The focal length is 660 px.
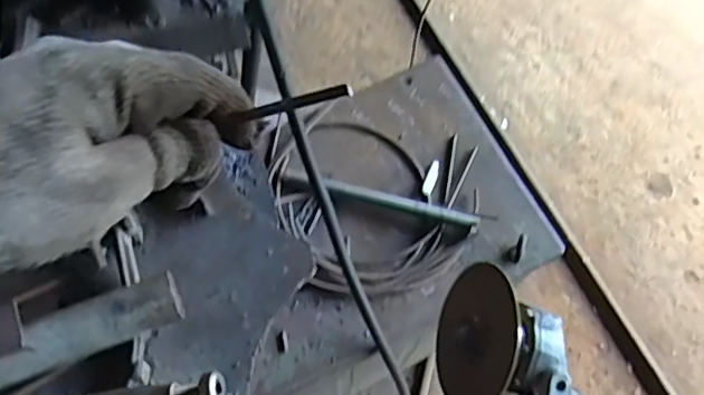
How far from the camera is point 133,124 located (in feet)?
0.823

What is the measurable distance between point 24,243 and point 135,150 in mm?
52

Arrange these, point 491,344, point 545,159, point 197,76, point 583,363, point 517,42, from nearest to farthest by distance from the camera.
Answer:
1. point 197,76
2. point 491,344
3. point 583,363
4. point 545,159
5. point 517,42

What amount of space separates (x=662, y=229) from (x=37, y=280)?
1327mm

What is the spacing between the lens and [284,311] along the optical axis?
0.772 metres

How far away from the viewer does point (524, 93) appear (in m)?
1.572

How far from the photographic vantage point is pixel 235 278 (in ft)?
1.504

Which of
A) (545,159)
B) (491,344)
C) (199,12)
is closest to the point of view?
(491,344)

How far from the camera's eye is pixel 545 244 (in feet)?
2.605

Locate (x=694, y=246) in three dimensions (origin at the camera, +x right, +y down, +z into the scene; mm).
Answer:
(738, 105, 1417)

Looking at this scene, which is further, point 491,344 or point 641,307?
point 641,307

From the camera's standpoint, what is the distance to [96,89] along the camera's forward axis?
23.4 centimetres

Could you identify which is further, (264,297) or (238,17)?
(238,17)

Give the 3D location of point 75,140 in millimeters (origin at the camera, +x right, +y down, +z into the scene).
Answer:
(-96, -20, 229)

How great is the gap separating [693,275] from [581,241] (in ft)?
0.826

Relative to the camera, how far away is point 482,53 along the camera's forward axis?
160.7cm

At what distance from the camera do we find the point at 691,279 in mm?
1374

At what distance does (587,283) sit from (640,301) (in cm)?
11.7

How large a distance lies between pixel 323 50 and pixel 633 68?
78.9cm

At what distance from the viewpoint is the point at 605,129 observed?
5.046ft

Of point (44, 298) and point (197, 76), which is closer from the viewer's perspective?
point (197, 76)

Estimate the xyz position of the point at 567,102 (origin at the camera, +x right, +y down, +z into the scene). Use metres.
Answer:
(0.515, -0.229, 1.575)

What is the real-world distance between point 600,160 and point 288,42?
2.563 ft
